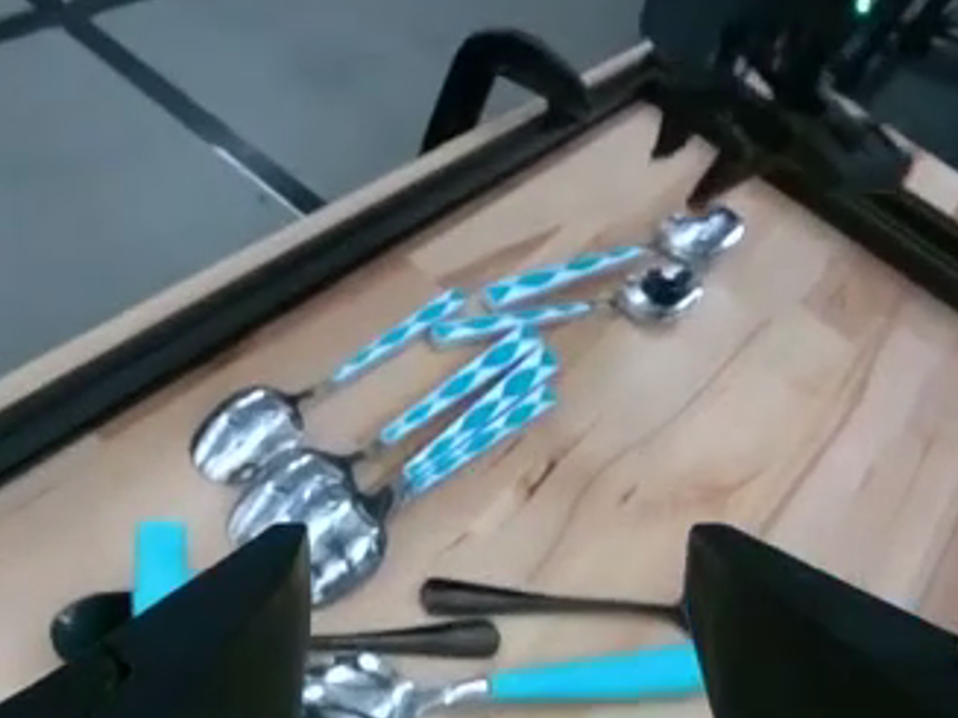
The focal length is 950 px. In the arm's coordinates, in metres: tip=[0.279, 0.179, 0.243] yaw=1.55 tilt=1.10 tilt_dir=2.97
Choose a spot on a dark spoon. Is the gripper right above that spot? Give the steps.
Dark spoon: at (446, 596)
Going straight down, the gripper lands: below the picture
Offset right in the picture ~ 0.071 m
Offset up in the picture ~ 0.144 m
Picture right, in the arm's axes = (cos(yaw), sin(yaw)) = (cos(1.55), sin(1.55)) = (0.021, 1.000)
Picture up, in the arm's axes = (-sin(yaw), cos(yaw)) = (-1.000, 0.021)
Move = offset right * picture right + offset up * picture up = 0.071 * (0.021, 1.000) + 0.144 * (-1.000, 0.021) = (-0.143, 0.074) m
Target = tip + move = (0.279, 0.179) + (-0.143, 0.074) = (0.136, 0.253) m
Distance to move = sqrt((-0.143)**2 + 0.074**2) = 0.161 m
Lined up (within 0.02 m)? 0.161 >= 0.02, so no
